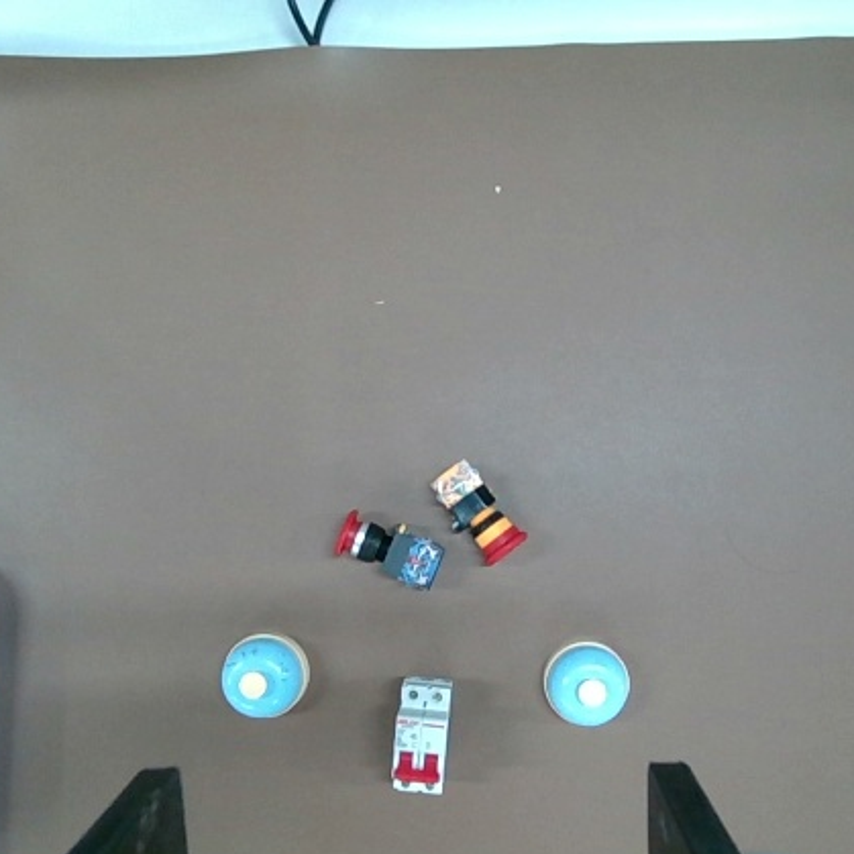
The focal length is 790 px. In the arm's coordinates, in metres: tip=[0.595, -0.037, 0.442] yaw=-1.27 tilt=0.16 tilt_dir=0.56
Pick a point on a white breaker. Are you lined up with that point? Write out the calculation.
White breaker: pixel (424, 698)
Going straight down, the gripper lands at: (473, 590)
Error right in the image ≈ -0.035 m
Error up in the image ≈ -0.074 m
Image right, in the arm's axes = (cos(yaw), sin(yaw)) = (cos(-1.27), sin(-1.27)) = (0.296, -0.955)
Image up, in the arm's axes = (-sin(yaw), cos(yaw)) = (0.955, 0.296)
Move = error right × image right + error up × image up = -0.035 × (0.296, -0.955) + (-0.074) × (0.955, 0.296) = (-0.081, 0.012) m
Goal = tip + move = (0.595, -0.037) + (-0.081, 0.012) = (0.514, -0.025) m
Distance to move = √((-0.081)² + 0.012²) = 0.082 m
Lined up (within 0.02 m)? 0.082 ≥ 0.02, so no
